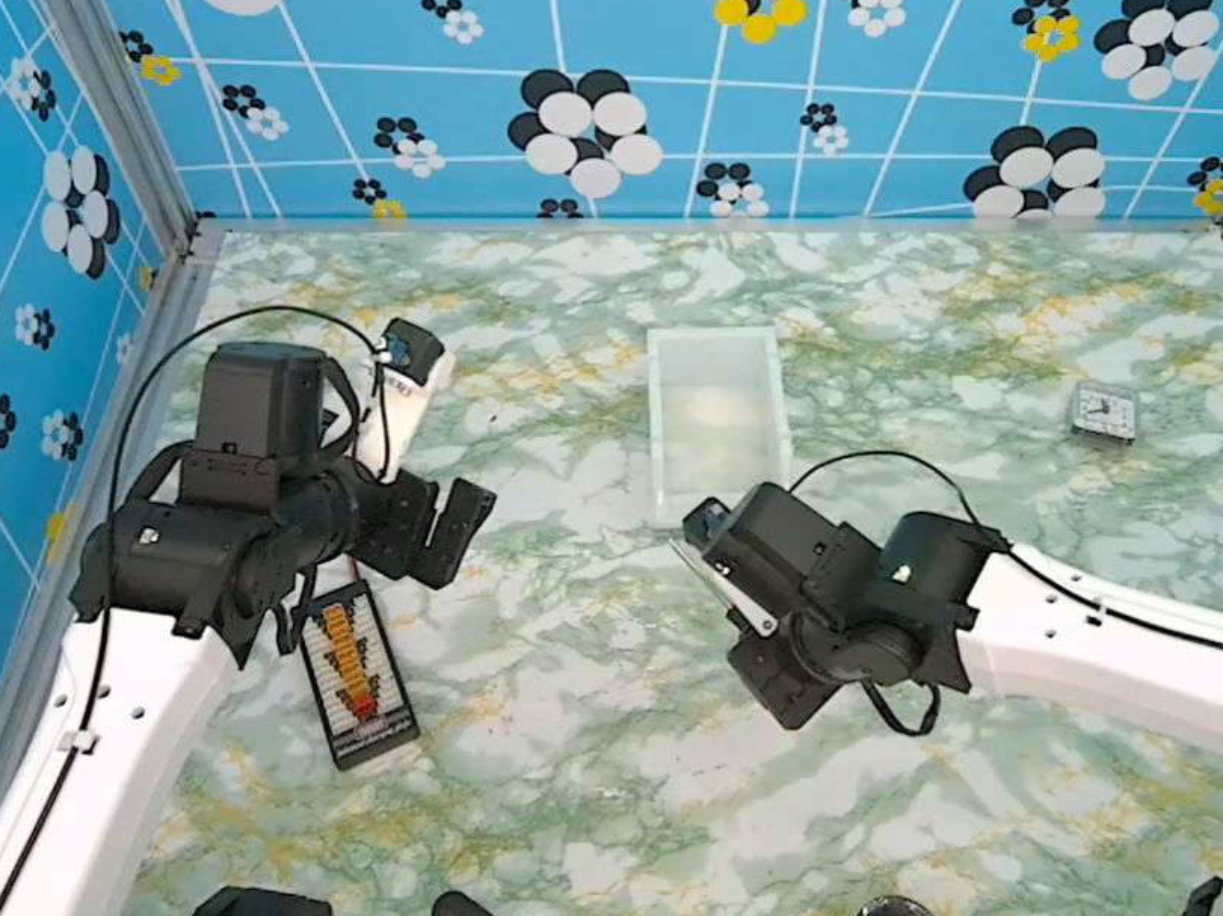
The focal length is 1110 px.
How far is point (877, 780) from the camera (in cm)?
85.3
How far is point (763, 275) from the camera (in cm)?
118.6
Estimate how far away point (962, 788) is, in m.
0.852
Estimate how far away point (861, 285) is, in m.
1.173
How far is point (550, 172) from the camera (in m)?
1.225
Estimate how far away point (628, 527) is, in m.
0.993
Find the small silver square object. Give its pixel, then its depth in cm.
(1104, 411), 104.2 cm
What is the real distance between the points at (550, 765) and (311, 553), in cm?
35.1
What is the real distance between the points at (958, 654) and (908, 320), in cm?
63.0
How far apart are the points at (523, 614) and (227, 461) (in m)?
0.435
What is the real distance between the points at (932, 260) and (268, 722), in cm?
78.8
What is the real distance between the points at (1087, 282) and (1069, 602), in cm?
72.1
